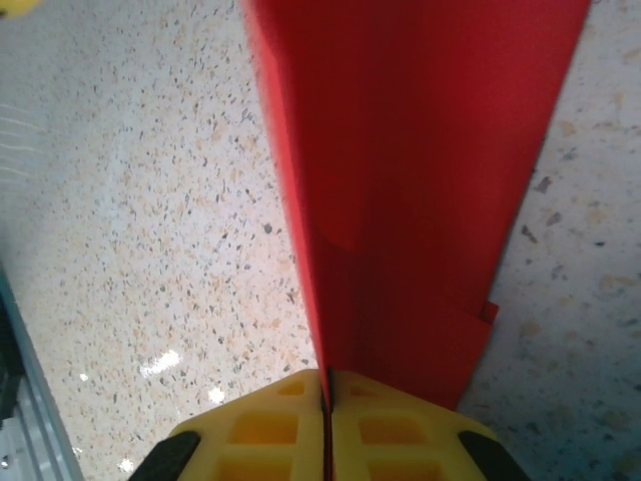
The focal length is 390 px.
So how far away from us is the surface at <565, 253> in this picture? about 3.0 inches
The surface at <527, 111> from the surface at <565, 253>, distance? about 1.2 inches
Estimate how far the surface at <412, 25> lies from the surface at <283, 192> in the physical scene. about 2.3 inches
